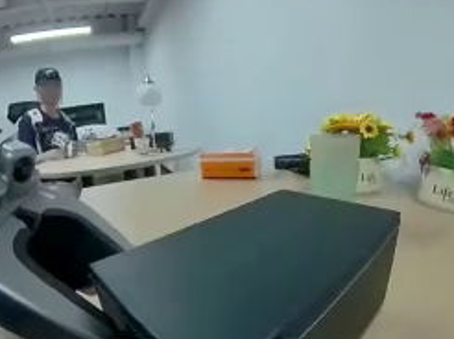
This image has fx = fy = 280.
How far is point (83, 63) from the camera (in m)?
3.972
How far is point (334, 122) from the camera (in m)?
0.541
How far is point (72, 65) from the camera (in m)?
3.922
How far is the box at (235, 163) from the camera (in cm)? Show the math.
True size ≈ 15.9 cm
Edge pixels: (200, 163), (259, 163)
Size in the image = 259 − 200 = 59 px
Depth = focal length × true size / size in the image = 280 × 15.9 / 59 = 75.5 cm
